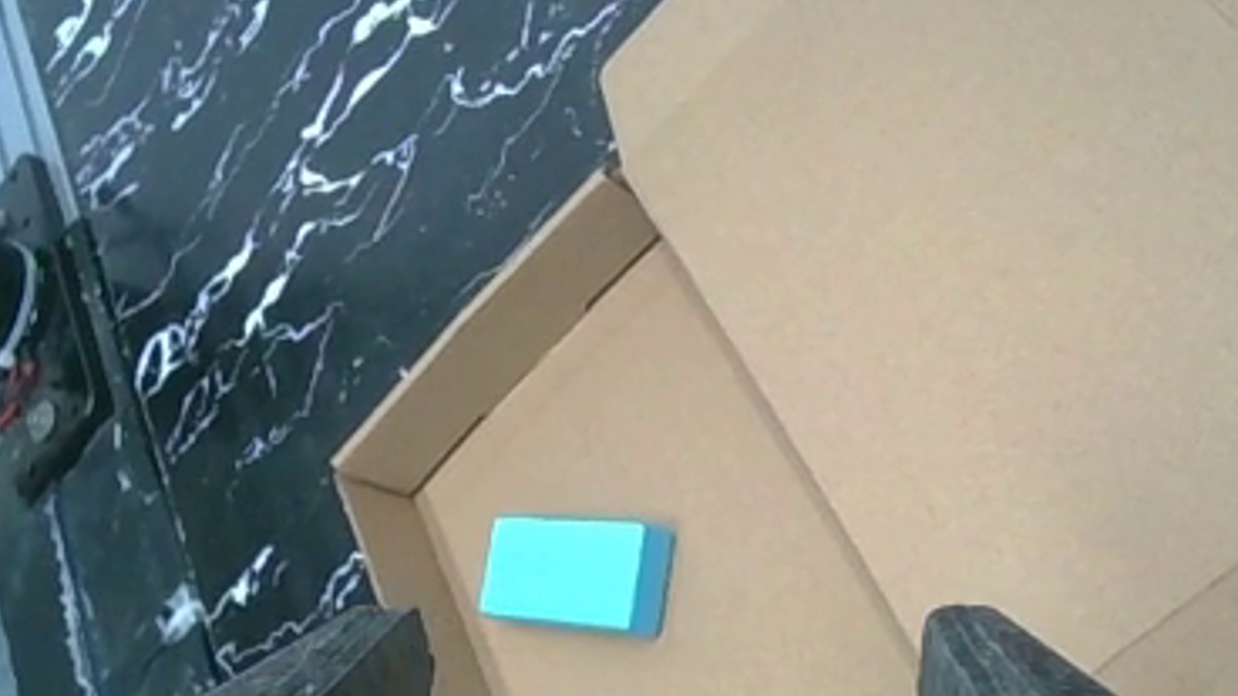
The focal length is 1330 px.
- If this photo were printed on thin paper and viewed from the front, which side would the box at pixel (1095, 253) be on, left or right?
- right
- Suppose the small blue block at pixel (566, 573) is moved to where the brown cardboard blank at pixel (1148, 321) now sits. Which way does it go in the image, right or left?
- right
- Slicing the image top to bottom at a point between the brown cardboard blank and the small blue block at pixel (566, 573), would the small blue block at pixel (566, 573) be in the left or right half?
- left
